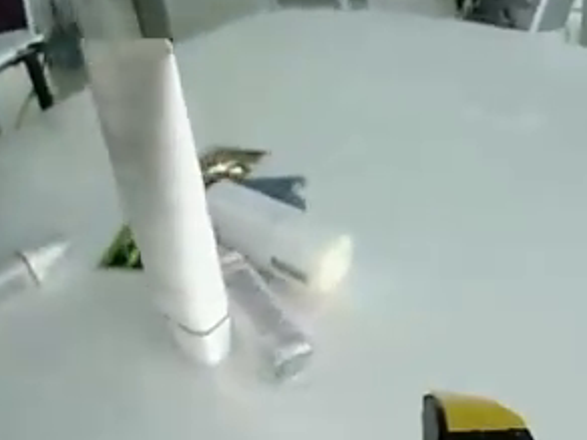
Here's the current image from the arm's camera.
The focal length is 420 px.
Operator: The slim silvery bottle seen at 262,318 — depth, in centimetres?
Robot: I'd estimate 23.8 centimetres.
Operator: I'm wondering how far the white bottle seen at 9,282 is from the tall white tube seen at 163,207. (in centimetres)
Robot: They're about 20.0 centimetres apart.
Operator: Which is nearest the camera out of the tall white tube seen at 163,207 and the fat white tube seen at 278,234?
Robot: The tall white tube is closer to the camera.
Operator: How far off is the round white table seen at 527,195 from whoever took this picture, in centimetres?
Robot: 36.6 centimetres or so.
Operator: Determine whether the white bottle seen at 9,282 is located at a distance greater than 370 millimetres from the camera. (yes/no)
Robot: No.
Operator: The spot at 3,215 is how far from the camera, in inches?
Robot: The spot at 3,215 sits about 15.5 inches away.
